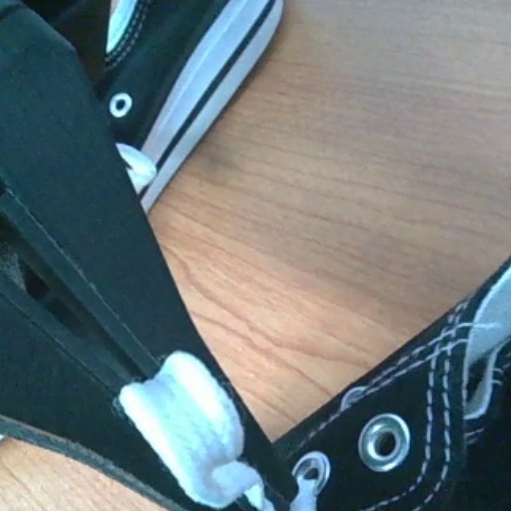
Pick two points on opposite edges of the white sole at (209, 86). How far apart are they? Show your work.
True size ≈ 2.2 cm
Edges: (183, 68), (230, 101)
Size in the image = sqrt((230 - 183)^2 + (101 - 68)^2) = 57 px
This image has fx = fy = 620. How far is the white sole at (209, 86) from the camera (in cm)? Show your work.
Distance from the camera = focal length * true size / size in the image = 620 * 2.2 / 57 = 23.9 cm
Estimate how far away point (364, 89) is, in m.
0.215
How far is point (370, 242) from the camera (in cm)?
19.5
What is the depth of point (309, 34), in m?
0.237
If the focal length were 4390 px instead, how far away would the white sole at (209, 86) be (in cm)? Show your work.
Distance from the camera = focal length * true size / size in the image = 4390 * 2.2 / 57 = 169.4 cm
